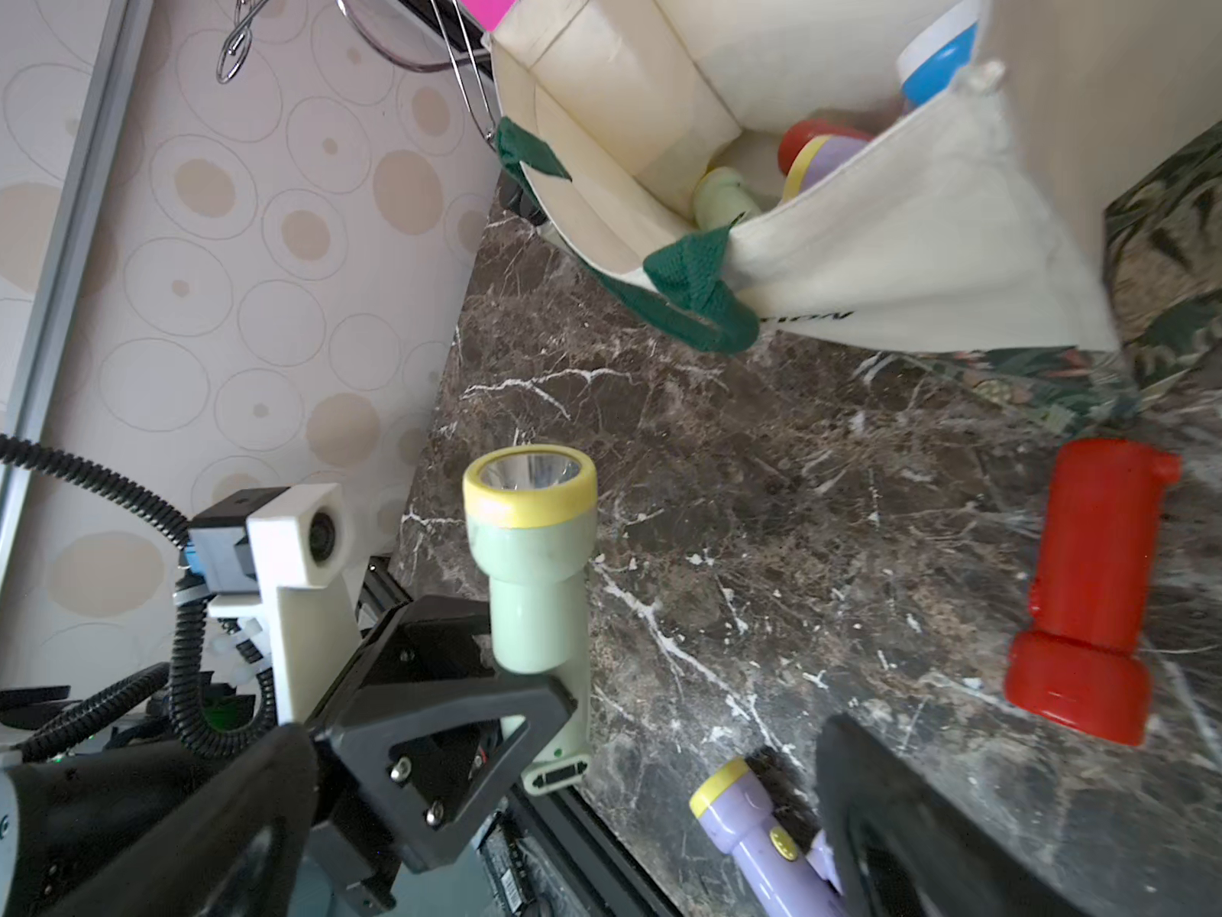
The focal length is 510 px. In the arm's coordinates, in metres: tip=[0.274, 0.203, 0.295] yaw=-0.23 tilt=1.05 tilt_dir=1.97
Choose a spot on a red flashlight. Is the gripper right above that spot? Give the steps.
Red flashlight: pixel (1096, 586)
Going straight down, the gripper lands at: (937, 678)
Gap right in the picture ≈ 0.073 m
Gap up in the picture ≈ 0.040 m
Picture right, in the arm's axes = (cos(yaw), sin(yaw)) = (cos(-0.23), sin(-0.23)) = (0.974, -0.228)
Picture up, in the arm's axes = (-sin(yaw), cos(yaw)) = (0.228, 0.974)
Move = gap right * picture right + gap up * picture up = 0.073 * (0.974, -0.228) + 0.040 * (0.228, 0.974) = (0.080, 0.022) m
Goal = tip + move = (0.274, 0.203) + (0.080, 0.022) = (0.354, 0.225) m
Length of the move = sqrt(0.080^2 + 0.022^2) = 0.083 m
Lined up (within 0.02 m)? 0.083 >= 0.02, so no
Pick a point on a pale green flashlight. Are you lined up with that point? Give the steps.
Pale green flashlight: pixel (534, 572)
Going straight down, the gripper lands at: (937, 678)
Gap right in the picture ≈ -0.054 m
Gap up in the picture ≈ 0.037 m
Picture right, in the arm's axes = (cos(yaw), sin(yaw)) = (cos(-0.23), sin(-0.23)) = (0.974, -0.228)
Picture up, in the arm's axes = (-sin(yaw), cos(yaw)) = (0.228, 0.974)
Move = gap right * picture right + gap up * picture up = -0.054 * (0.974, -0.228) + 0.037 * (0.228, 0.974) = (-0.044, 0.048) m
Goal = tip + move = (0.274, 0.203) + (-0.044, 0.048) = (0.230, 0.251) m
Length of the move = sqrt((-0.044)^2 + 0.048^2) = 0.065 m
Lined up (within 0.02 m)? 0.065 >= 0.02, so no
